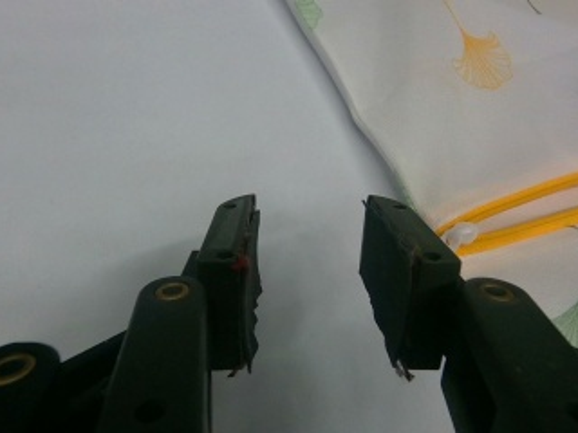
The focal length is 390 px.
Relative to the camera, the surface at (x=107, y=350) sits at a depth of 0.069 meters.
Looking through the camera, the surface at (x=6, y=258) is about 0.128 meters away.
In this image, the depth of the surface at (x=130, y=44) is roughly 0.182 meters.
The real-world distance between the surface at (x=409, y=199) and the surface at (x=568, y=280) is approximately 0.067 meters.
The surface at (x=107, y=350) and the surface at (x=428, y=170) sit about 0.141 meters from each other.
